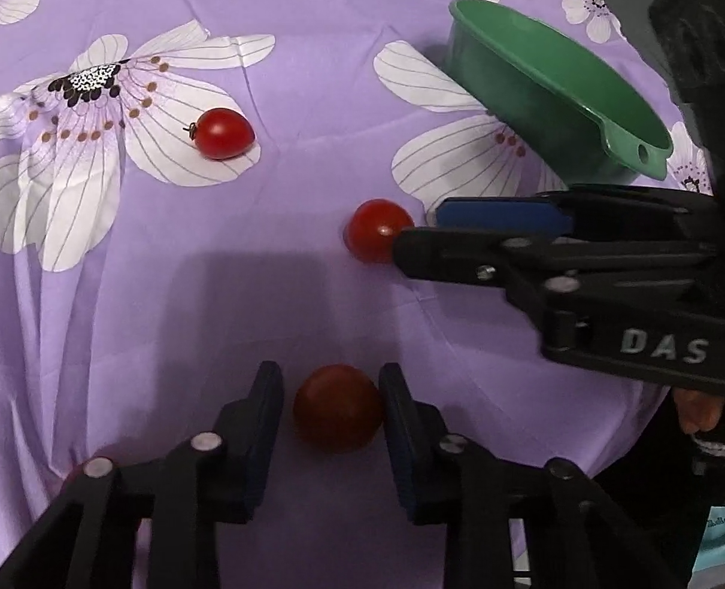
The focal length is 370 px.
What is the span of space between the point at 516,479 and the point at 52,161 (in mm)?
239

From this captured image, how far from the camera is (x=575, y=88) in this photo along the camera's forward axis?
28.7cm

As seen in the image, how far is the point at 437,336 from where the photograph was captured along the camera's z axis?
0.496 feet

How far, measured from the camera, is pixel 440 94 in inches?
8.15

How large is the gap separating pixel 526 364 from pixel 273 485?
0.378 ft

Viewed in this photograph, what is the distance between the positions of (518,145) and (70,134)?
258mm

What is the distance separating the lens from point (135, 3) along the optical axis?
24.1 cm

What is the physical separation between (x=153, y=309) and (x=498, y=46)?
0.224 m

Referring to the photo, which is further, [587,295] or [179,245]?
[179,245]

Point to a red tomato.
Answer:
(337, 408)

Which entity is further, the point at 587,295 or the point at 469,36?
the point at 469,36

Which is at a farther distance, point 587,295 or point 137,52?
point 137,52

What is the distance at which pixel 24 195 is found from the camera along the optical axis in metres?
0.116

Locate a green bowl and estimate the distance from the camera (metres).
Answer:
(514, 70), 0.169 metres

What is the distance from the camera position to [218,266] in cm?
14.4

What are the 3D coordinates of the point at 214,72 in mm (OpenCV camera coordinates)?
(-87, -133, 178)

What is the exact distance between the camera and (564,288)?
0.071 metres

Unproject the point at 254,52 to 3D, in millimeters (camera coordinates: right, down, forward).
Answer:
(-66, -153, 188)

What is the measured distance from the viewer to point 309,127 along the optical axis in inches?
7.75
